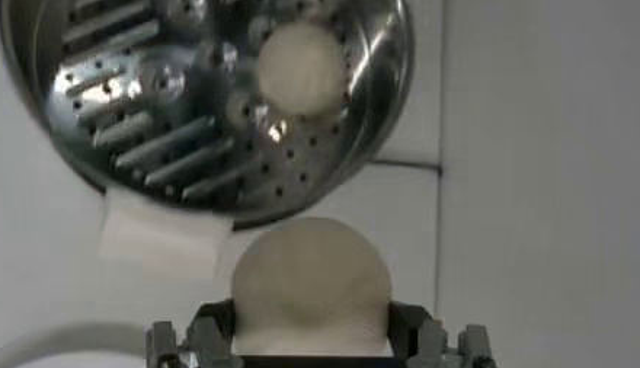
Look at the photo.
<question>What's the depth to the steel pot at (181, 61), in cm?</question>
<answer>39.7cm.</answer>
<question>is the pale round baozi at (309, 282) further away than 50cm from cam
Reply YES or NO.</question>
<answer>NO.</answer>
<question>Does the point at (133, 252) sit beyond the 40cm mark from the camera? Reply YES or NO.</question>
<answer>NO.</answer>
<question>Tell me the distance from the camera to the point at (134, 345). [cm]</question>
<answer>46.7cm.</answer>
<question>What's the straight distance from the point at (133, 232) over to the steel pot at (181, 61), in cm?</question>
<answer>16.2cm.</answer>
<question>Compute the depth of the point at (319, 16) in camera coordinates. [cm]</question>
<answer>42.8cm.</answer>
